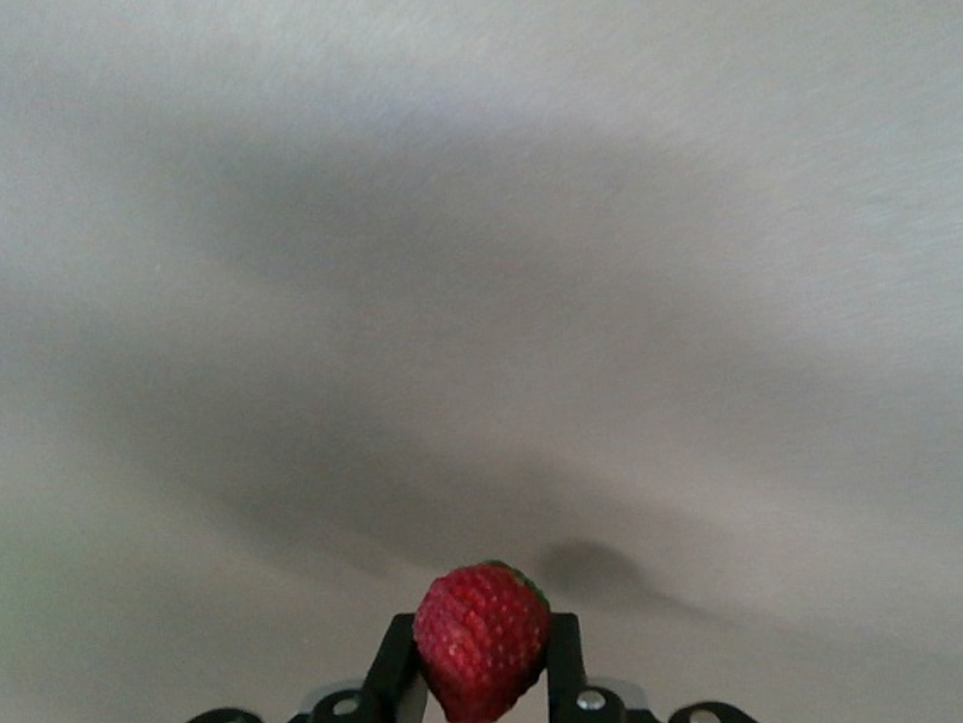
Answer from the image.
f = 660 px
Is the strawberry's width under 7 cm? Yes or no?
yes
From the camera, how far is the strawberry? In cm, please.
13.6 cm
